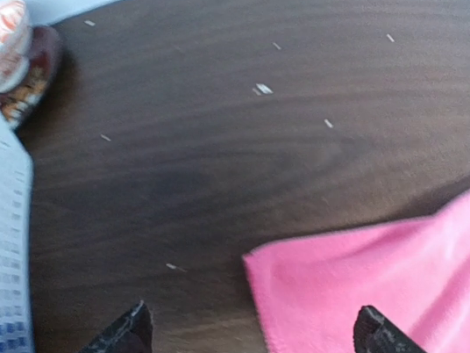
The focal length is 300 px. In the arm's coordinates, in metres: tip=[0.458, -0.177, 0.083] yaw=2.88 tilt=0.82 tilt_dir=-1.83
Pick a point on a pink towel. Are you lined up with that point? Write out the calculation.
Pink towel: at (441, 272)
Where the gripper would land if lowered straight down: (253, 310)
Error right in the image ~ 0.118 m
Error up in the image ~ 0.014 m
Image right, in the arm's axes = (cos(yaw), sin(yaw)) = (cos(2.88), sin(2.88)) = (-0.966, 0.259)
Image up, in the arm's axes = (-sin(yaw), cos(yaw)) = (-0.259, -0.966)
Move = error right * image right + error up * image up = 0.118 * (-0.966, 0.259) + 0.014 * (-0.259, -0.966) = (-0.118, 0.017) m
Goal = tip + move = (0.458, -0.177) + (-0.118, 0.017) = (0.340, -0.160) m
Distance to move = sqrt((-0.118)**2 + 0.017**2) = 0.119 m
Lined up (within 0.02 m)? 0.119 >= 0.02, so no
